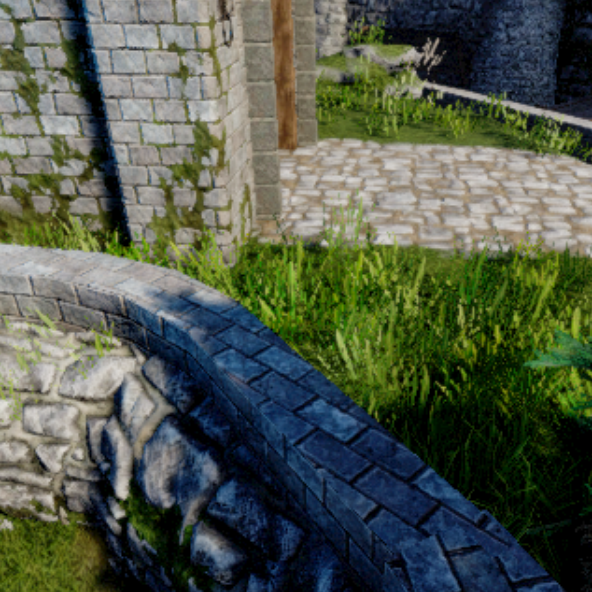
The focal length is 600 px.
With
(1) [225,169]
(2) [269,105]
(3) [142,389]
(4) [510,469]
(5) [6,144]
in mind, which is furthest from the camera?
(2) [269,105]

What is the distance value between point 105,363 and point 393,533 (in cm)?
266

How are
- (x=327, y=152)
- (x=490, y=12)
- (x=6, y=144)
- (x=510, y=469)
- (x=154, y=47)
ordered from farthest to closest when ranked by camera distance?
1. (x=490, y=12)
2. (x=327, y=152)
3. (x=6, y=144)
4. (x=154, y=47)
5. (x=510, y=469)

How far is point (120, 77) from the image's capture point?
17.2 ft

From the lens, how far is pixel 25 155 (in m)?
5.95

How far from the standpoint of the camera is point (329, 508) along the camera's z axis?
259 centimetres

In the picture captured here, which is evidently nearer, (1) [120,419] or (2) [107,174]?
(1) [120,419]

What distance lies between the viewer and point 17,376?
14.3 ft

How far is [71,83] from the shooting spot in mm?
5563

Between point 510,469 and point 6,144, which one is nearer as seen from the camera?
point 510,469

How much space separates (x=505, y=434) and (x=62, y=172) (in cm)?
468

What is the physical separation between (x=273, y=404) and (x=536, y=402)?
1.73 m

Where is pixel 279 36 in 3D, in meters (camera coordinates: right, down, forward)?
(-0.21, -3.77, 9.23)

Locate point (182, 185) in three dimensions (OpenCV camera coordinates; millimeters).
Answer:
(-1007, -966, 5604)

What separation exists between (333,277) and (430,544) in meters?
3.71

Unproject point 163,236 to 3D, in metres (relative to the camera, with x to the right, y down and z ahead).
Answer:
(-1.24, -0.54, 5.87)

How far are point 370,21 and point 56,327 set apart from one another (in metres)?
24.8

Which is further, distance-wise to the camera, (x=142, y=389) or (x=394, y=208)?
(x=394, y=208)

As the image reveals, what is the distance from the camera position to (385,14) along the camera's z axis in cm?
2541

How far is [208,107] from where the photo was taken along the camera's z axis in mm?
5244

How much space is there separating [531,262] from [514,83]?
18780 mm

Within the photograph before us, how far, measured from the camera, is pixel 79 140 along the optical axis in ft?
19.0

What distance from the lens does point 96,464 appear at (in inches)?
165
